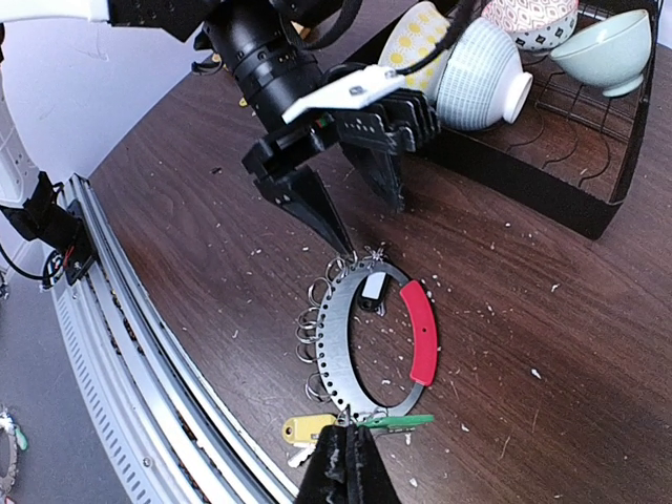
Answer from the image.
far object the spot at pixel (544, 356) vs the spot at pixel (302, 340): spot at pixel (302, 340)
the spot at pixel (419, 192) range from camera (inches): 12.6
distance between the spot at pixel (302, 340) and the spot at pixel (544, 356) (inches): 7.5
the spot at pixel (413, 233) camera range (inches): 11.9
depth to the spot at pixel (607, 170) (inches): 9.8
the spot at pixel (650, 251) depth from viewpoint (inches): 8.8
